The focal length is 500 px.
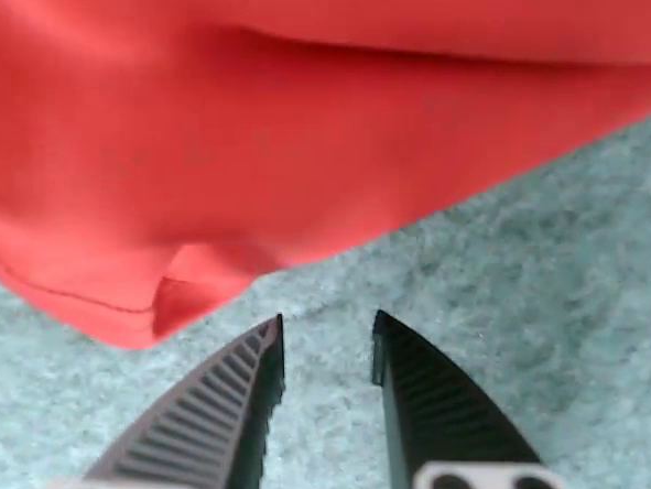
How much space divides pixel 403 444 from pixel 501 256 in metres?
0.08

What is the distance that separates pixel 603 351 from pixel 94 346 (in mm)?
170

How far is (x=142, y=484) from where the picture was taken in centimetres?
7.4

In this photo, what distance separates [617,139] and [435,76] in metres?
0.06

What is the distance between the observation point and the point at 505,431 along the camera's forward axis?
0.281 feet

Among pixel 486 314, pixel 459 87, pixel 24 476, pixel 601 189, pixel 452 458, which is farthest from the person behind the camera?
pixel 24 476

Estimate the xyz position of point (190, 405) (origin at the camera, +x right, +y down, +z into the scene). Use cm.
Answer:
(-2.5, 3.0, 9.3)

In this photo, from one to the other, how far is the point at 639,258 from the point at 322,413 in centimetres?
11.5

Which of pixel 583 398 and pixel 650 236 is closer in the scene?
pixel 650 236

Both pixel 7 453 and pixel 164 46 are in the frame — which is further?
pixel 7 453

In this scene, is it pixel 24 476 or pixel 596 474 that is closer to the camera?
pixel 24 476

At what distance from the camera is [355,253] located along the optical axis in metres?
0.14

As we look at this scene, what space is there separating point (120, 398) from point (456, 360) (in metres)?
0.11

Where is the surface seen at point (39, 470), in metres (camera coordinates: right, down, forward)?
(-0.104, 0.082, 0.181)

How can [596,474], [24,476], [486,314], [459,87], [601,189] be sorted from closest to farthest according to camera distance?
[459,87] → [601,189] → [486,314] → [24,476] → [596,474]

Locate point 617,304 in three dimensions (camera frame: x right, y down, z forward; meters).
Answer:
(0.095, 0.020, 0.163)

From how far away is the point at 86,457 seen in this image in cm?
17.9

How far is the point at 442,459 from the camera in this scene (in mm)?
80

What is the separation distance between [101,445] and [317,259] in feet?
0.37

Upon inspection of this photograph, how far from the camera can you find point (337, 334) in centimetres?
15.7

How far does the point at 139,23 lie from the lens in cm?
9.9

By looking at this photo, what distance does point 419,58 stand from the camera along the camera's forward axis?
105 mm

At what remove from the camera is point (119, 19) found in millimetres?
97
